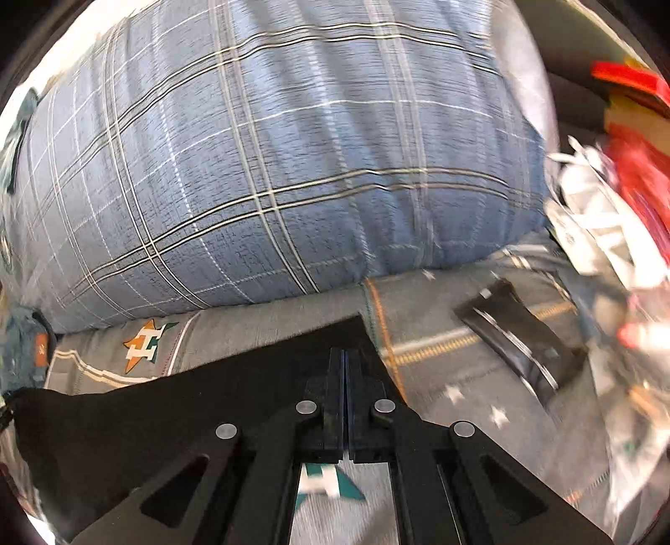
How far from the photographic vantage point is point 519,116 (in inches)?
6.81

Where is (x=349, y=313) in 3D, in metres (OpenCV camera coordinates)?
(0.009, 0.026, 0.261)

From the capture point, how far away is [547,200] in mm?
228

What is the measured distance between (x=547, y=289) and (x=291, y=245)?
292 mm

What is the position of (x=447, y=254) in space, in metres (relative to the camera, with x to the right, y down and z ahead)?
(0.121, -0.038, 0.273)

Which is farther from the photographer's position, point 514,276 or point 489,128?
point 514,276

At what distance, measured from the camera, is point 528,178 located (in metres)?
0.213

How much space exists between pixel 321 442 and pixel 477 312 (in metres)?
0.205

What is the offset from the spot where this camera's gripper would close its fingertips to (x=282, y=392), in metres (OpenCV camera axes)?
(-0.048, 0.049, 0.065)

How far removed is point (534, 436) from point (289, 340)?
23.8 centimetres

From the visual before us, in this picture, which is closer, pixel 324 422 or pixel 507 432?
pixel 324 422

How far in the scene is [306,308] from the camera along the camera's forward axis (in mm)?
277

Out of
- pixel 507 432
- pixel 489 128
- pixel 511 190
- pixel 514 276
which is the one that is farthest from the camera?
pixel 514 276

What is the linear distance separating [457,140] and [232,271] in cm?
26.1

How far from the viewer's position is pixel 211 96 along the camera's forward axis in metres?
0.156

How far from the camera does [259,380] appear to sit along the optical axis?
207 millimetres

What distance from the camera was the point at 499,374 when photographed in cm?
18.1

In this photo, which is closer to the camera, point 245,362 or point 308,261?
point 245,362

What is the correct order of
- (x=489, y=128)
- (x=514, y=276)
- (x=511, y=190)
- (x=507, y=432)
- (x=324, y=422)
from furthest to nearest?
1. (x=514, y=276)
2. (x=511, y=190)
3. (x=489, y=128)
4. (x=507, y=432)
5. (x=324, y=422)

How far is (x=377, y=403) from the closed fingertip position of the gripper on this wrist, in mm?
52

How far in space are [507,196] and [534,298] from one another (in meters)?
0.116

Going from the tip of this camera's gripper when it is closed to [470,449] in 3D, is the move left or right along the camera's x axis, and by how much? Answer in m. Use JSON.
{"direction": "right", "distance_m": 0.035}

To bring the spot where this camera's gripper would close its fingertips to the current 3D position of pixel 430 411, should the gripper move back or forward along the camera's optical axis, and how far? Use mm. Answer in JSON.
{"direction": "forward", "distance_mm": 42}

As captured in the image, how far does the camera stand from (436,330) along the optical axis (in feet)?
0.730

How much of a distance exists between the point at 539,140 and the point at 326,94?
231mm

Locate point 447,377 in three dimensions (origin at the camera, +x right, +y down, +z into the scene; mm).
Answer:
(87, 72, 188)

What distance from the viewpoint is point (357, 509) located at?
0.131 m
